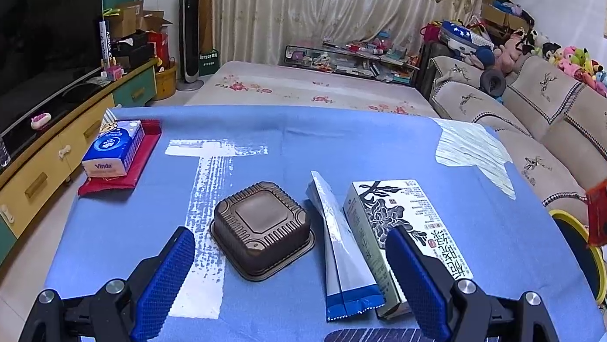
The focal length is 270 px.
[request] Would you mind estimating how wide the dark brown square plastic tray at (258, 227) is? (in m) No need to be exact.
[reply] Approx. 0.07m.
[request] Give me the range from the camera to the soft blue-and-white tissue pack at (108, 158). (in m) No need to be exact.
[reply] Approx. 0.22m.
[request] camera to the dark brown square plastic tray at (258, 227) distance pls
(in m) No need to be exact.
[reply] Approx. 0.19m.
